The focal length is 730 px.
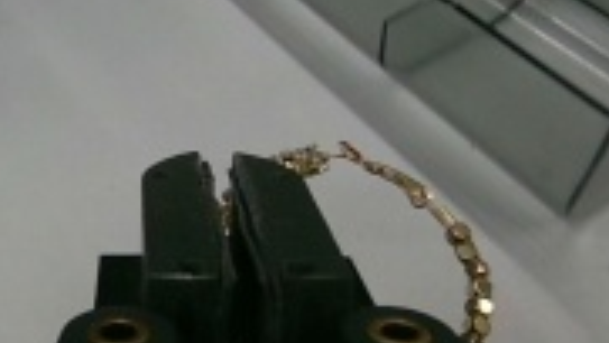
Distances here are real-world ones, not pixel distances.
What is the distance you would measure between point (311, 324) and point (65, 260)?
116mm

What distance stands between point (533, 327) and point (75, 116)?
0.131m

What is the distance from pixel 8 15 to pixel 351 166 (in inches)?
5.05

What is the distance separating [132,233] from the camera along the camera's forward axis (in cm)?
18.4

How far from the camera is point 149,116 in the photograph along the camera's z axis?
0.683ft

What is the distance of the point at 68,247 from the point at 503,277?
0.104 meters

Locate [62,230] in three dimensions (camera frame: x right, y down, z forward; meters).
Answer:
(-0.063, 0.015, 0.183)

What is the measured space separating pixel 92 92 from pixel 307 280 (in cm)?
15.4

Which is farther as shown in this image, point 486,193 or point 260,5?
point 260,5

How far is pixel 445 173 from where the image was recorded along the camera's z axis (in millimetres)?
198

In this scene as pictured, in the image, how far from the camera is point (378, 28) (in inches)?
8.08

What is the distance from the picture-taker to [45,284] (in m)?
0.173

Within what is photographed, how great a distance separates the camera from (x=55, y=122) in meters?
0.206

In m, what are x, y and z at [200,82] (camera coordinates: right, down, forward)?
(-0.031, -0.027, 0.217)

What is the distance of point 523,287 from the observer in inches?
7.05

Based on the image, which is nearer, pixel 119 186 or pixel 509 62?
pixel 509 62

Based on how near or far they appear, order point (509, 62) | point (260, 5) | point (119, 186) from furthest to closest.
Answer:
point (260, 5)
point (119, 186)
point (509, 62)

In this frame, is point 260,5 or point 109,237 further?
point 260,5

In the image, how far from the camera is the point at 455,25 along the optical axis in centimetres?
17.3

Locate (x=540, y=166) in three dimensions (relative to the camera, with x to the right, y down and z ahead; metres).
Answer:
(0.052, -0.001, 0.181)

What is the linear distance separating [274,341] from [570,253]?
124mm

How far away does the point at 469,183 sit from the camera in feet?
0.644

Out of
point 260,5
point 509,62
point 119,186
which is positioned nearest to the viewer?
point 509,62
